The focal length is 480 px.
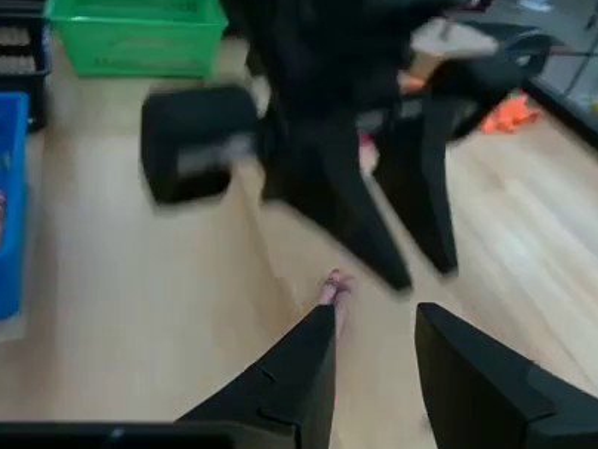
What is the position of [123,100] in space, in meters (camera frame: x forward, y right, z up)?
(0.448, -0.157, 0.112)

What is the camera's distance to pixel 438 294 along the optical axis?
1.023 ft

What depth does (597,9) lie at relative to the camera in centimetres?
394.0

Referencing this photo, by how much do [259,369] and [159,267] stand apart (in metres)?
0.24

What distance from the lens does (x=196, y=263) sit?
30.8 centimetres

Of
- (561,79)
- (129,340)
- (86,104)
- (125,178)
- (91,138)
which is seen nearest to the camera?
(129,340)

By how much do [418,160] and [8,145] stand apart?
0.28 metres

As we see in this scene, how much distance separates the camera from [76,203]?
0.34 metres

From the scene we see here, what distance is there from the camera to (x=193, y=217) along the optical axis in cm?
34.1

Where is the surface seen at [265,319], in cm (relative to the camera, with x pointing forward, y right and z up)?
(28.1, -1.9, -5.5)

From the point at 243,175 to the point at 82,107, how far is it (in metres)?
0.16

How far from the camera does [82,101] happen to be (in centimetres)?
43.6

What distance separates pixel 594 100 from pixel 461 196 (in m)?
2.92

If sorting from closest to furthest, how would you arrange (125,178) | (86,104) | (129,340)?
(129,340) → (125,178) → (86,104)

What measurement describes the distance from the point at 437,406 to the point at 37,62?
0.47m

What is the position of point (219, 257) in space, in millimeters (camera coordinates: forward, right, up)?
(315, -50, -21)

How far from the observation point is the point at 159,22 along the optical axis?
1.466ft

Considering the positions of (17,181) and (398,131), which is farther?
(17,181)

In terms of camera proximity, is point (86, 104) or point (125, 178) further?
point (86, 104)

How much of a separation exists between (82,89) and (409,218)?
13.94 inches

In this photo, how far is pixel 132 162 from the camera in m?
0.38

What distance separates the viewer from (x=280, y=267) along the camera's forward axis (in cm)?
31.4

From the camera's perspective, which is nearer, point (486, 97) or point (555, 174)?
point (486, 97)
